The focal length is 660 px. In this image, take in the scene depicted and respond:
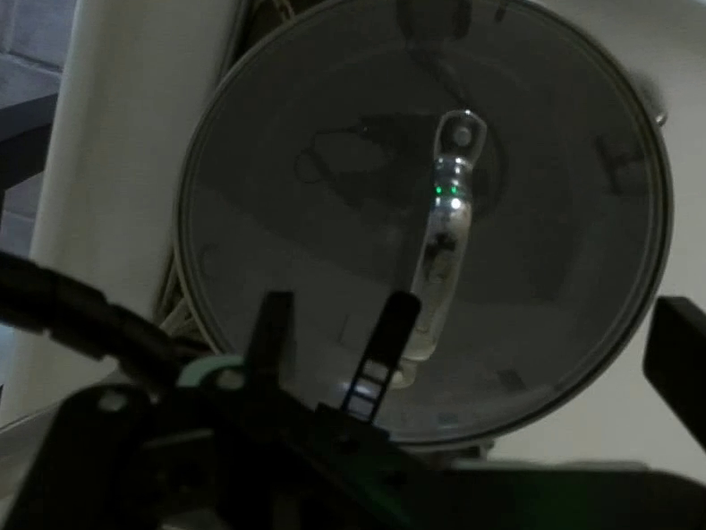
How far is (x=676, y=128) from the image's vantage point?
0.35 meters

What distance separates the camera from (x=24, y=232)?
1.18m

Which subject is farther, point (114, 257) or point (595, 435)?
point (595, 435)

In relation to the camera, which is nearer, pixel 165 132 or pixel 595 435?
pixel 165 132

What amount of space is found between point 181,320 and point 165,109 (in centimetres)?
11.8

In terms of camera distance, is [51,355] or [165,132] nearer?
[165,132]

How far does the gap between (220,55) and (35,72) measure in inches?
39.46

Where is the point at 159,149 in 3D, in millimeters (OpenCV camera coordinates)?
(-104, -62, 349)

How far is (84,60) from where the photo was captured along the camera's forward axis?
33.2cm

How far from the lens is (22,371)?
1.307 ft

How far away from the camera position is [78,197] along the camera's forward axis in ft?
1.18

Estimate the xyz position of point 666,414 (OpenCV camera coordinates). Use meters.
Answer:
(0.196, 0.093, 0.416)

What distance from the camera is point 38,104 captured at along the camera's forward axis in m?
0.69

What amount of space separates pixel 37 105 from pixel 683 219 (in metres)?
0.63

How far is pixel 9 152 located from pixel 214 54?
34.5 cm

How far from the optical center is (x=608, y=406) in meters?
0.41

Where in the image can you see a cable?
(40, 292)

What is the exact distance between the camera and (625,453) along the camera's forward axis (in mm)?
426
